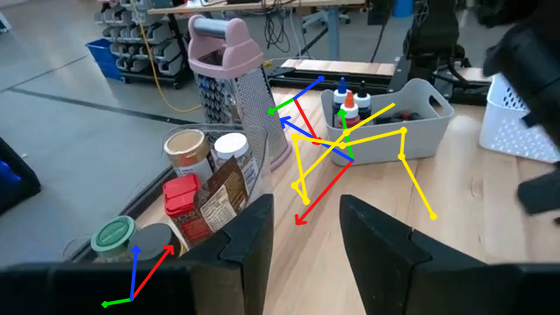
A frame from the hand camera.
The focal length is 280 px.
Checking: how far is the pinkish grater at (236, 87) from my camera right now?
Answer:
approximately 40.7 cm
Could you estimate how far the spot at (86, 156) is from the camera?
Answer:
approximately 220.3 cm
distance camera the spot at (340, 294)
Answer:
approximately 31.8 cm
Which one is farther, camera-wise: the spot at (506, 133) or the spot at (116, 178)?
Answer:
the spot at (116, 178)
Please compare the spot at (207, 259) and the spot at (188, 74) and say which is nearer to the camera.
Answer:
the spot at (207, 259)
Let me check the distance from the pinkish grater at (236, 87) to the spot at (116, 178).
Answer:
approximately 190.4 cm
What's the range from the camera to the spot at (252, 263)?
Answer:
approximately 7.0 cm
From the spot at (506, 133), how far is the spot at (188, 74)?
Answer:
approximately 310.4 cm
